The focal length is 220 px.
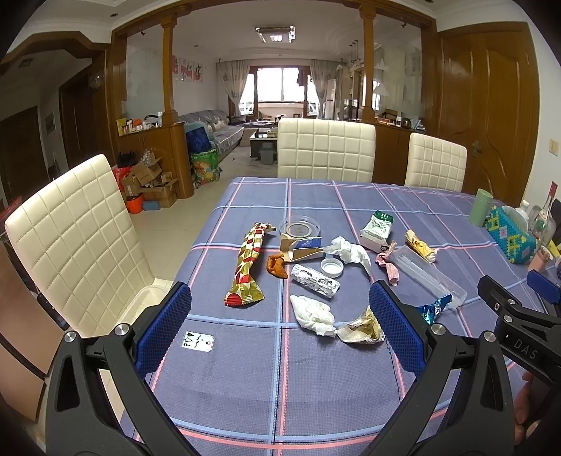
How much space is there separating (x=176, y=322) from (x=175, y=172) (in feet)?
7.937

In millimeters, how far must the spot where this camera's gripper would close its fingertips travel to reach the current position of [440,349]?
99

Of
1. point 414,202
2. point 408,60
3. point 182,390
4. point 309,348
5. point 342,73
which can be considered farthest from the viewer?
point 342,73

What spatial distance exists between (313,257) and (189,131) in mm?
2669

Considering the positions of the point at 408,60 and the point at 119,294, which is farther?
the point at 408,60

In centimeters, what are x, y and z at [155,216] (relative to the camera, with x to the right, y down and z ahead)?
(-129.5, -8.9, 198.8)

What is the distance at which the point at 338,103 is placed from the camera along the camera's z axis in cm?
452.7

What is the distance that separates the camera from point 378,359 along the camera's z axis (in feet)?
0.719

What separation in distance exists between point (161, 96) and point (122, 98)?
56.7cm

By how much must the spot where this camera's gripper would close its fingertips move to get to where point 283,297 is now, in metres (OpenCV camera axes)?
(0.006, 0.074, 0.186)

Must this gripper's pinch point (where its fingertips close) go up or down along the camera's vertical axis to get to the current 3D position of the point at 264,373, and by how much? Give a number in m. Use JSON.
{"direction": "down", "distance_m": 0.140}

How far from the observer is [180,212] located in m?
2.065

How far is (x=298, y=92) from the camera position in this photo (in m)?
5.063

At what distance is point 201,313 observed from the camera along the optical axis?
0.932 feet

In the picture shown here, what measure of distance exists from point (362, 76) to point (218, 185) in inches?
138.68

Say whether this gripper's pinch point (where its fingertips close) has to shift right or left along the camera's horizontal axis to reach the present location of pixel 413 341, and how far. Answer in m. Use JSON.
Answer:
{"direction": "right", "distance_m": 0.050}

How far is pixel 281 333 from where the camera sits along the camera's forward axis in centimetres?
26.2

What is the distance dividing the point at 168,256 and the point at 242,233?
132.0cm

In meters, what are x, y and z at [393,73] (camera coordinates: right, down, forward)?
(1.431, -1.905, 1.941)

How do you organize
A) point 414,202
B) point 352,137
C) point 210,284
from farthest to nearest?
point 352,137, point 414,202, point 210,284

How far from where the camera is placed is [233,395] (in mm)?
185

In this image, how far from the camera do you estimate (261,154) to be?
128.78 inches

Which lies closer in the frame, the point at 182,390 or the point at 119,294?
the point at 182,390

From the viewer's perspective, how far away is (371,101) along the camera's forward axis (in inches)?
68.26

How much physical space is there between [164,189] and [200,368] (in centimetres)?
222.1

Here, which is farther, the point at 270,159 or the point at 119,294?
the point at 270,159

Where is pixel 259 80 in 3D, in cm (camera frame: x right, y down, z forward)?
(-55.1, -389.9, 489.0)
